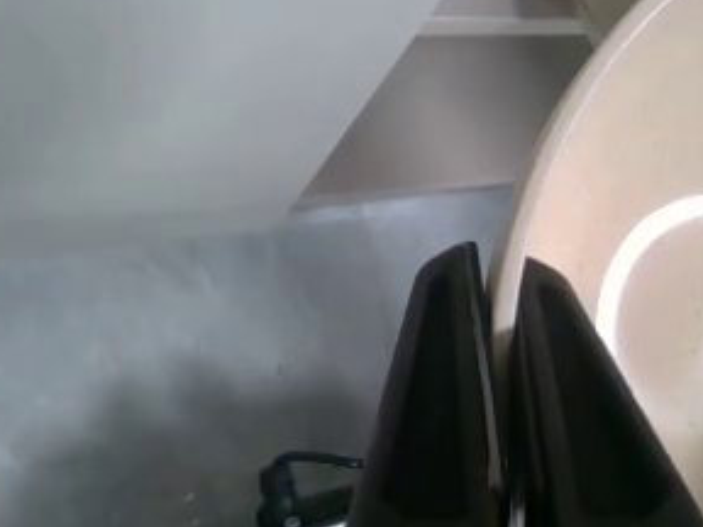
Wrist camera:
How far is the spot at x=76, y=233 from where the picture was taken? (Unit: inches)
The camera is 23.6in from the spot at x=76, y=233.

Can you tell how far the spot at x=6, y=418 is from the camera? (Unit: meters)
Somewhere near 0.686m.

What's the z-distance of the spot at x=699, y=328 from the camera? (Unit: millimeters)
Around 162mm.

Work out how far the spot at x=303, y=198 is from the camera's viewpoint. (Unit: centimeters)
Looks like 69.6cm.

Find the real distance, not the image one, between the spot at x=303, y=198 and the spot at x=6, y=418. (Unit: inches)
Looks like 12.2in.

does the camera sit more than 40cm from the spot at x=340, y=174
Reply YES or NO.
YES

